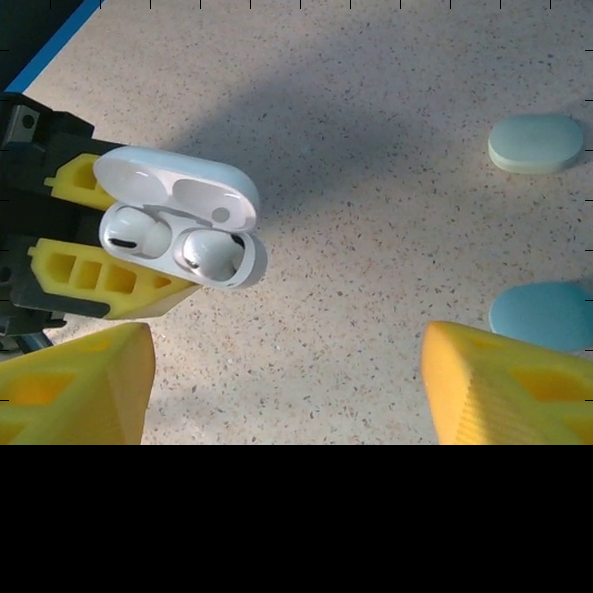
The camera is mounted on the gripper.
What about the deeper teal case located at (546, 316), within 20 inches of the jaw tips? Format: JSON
{"result": true}
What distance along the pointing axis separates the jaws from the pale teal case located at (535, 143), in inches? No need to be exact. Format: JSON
{"result_in": 9}
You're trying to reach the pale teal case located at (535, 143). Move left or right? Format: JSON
{"result": "right"}
